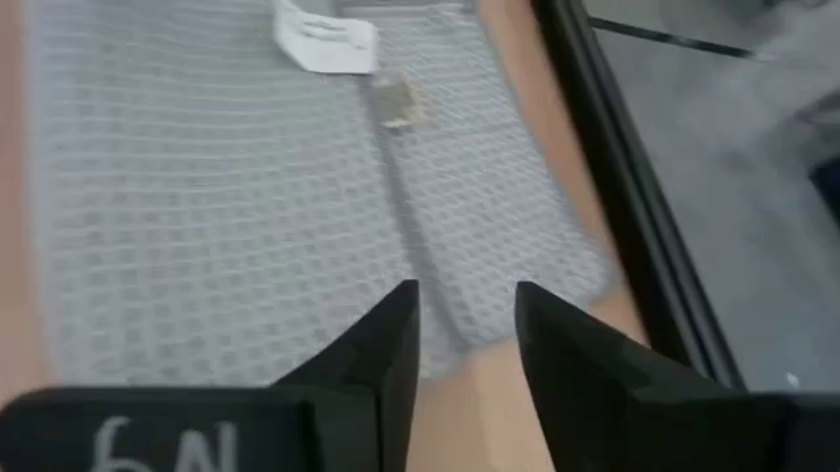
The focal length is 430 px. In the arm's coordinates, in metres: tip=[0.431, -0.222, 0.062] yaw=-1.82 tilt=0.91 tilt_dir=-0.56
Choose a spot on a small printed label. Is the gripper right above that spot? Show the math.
Small printed label: at (328, 43)
Going straight down, the gripper lands at: (384, 362)
Offset right in the picture ≈ -0.039 m
Offset up in the picture ≈ 0.159 m
Picture right, in the arm's axes = (cos(yaw), sin(yaw)) = (cos(-1.82), sin(-1.82)) = (-0.247, -0.969)
Picture up, in the arm's axes = (-sin(yaw), cos(yaw)) = (0.969, -0.247)
Move = offset right * picture right + offset up * picture up = -0.039 * (-0.247, -0.969) + 0.159 * (0.969, -0.247) = (0.164, -0.001) m
Target = tip + move = (0.431, -0.222) + (0.164, -0.001) = (0.595, -0.223) m
Distance to move = sqrt(0.164^2 + (-0.001)^2) = 0.164 m
Lined up (within 0.02 m)? 0.164 >= 0.02, so no
